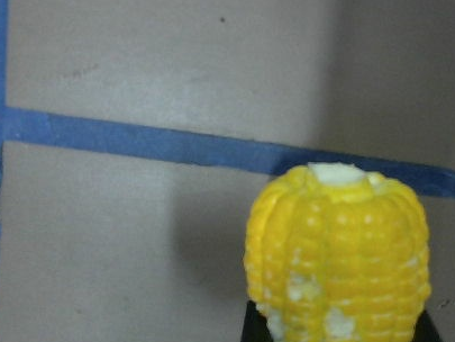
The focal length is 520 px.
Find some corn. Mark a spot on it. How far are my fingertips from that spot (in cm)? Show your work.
Where the fingertips would meet: pixel (333, 332), depth ≈ 16.0 cm
Corn: pixel (338, 278), depth ≈ 12.1 cm
Forward = object depth - fingertip depth = 12.1 - 16.0 = -3.9 cm
Right of the fingertips ≈ -0.2 cm
Down from the fingertips ≈ -2.7 cm
Distance = sqrt(forward^2 + right^2 + down^2) = sqrt((-3.9)^2 + (-0.2)^2 + (-2.7)^2) = 4.7 cm
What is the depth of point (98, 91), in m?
0.157
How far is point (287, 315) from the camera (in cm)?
12.5
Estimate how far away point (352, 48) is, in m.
0.160
